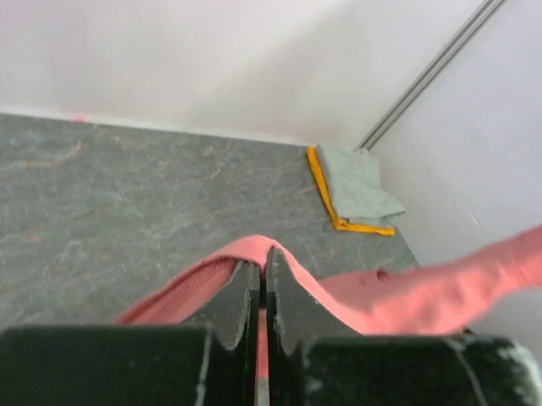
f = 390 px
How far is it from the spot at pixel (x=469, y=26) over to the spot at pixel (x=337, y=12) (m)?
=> 0.364 m
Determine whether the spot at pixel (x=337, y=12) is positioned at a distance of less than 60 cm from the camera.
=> No
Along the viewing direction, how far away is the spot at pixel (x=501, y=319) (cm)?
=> 85.4 cm
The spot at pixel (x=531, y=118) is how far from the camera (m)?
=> 0.814 m
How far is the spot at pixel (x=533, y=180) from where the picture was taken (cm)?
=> 80.8 cm
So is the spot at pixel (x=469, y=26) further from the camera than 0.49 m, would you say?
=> Yes
